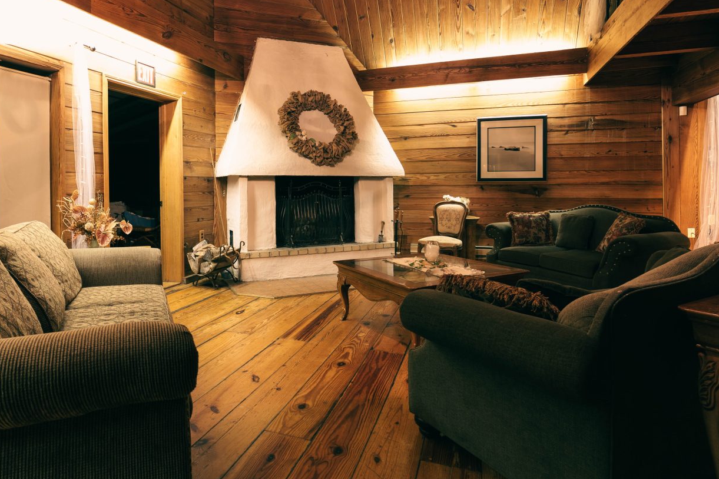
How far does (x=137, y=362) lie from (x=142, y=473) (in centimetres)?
34

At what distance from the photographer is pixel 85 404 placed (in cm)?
107

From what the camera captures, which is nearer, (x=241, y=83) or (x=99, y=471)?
(x=99, y=471)

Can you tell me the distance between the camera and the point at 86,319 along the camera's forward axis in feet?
5.98

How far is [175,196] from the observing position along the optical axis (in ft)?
14.5

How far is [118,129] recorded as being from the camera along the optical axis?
20.3 ft

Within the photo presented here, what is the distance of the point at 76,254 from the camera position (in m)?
2.60

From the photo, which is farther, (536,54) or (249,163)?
(536,54)

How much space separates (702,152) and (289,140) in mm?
4558

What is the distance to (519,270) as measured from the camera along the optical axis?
320 centimetres

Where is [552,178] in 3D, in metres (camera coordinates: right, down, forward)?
(2.30, -0.78, 5.67)

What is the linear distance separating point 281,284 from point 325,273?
26.8 inches

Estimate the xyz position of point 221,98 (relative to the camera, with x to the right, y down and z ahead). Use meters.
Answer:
(-1.61, -1.64, 4.87)

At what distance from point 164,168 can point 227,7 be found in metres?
1.95

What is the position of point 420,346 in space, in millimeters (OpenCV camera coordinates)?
(236, 431, 1965)

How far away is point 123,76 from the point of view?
11.7 feet

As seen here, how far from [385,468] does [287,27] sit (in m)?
4.82

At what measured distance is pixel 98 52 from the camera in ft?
10.8

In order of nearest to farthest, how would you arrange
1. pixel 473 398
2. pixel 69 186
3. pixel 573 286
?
1. pixel 473 398
2. pixel 69 186
3. pixel 573 286

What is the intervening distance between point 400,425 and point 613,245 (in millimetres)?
2390

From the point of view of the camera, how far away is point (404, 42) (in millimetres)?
5547

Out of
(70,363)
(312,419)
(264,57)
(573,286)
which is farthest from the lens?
(264,57)

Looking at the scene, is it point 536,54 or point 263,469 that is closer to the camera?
point 263,469
